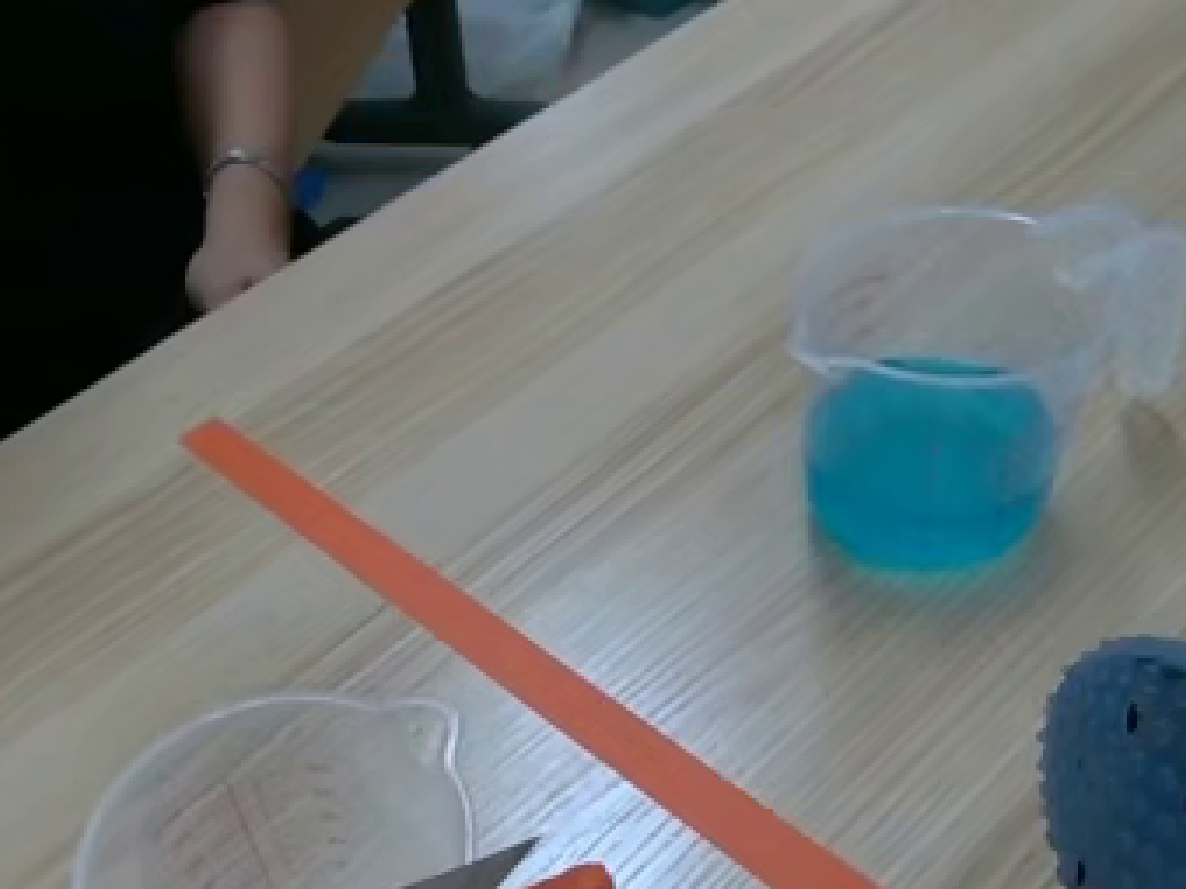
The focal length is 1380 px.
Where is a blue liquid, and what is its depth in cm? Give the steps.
Location: (928, 474)
Opposite edges: (806, 463), (1054, 463)
Apparent size = 1054 − 806 = 248 px
Actual size ≈ 7.2 cm
Depth = focal length × actual size ÷ apparent size = 1380 × 7.2 ÷ 248 = 40.1 cm
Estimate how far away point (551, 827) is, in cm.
40.6
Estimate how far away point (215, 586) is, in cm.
49.9
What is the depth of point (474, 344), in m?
0.569
